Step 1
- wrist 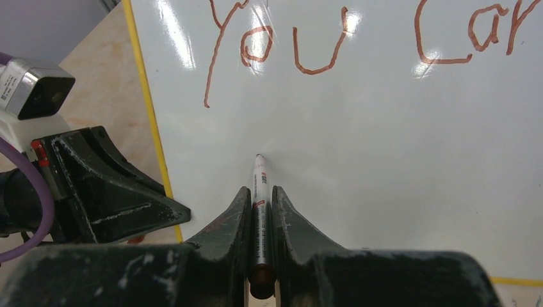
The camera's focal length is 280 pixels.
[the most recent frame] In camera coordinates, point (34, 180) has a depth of 18.3 centimeters.
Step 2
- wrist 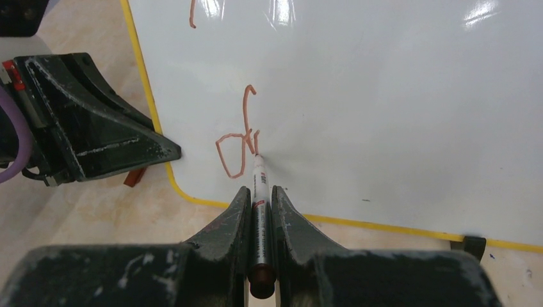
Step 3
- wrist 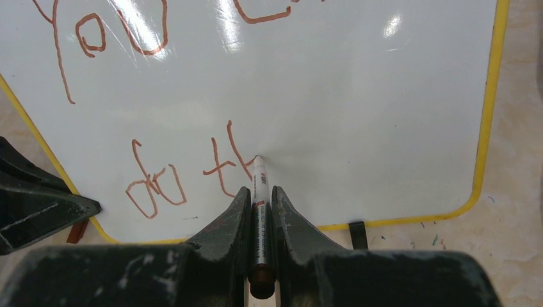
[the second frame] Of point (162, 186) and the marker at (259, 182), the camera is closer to the marker at (259, 182).
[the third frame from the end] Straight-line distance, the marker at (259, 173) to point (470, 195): 15.9 centimeters.
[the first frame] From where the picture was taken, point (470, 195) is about 20.4 centimeters away.
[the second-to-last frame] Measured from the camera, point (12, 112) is 18.6 centimeters away.
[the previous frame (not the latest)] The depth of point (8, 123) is 20.3 centimeters.
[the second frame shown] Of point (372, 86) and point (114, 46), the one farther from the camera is point (114, 46).
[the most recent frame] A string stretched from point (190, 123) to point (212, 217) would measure 9.2 centimeters.
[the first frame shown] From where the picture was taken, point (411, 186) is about 21.0 centimeters away.
